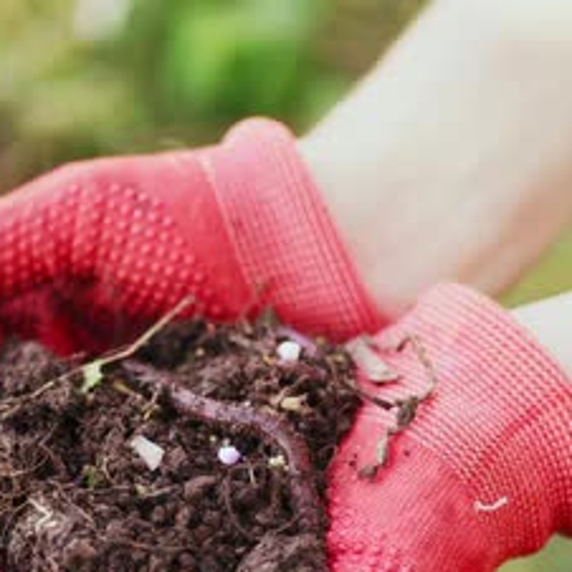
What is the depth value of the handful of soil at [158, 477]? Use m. 0.656
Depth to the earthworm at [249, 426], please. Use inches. 26.1
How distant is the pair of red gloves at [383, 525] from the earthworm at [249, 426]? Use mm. 57
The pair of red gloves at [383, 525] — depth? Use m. 0.641
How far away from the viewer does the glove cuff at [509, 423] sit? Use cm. 65.7
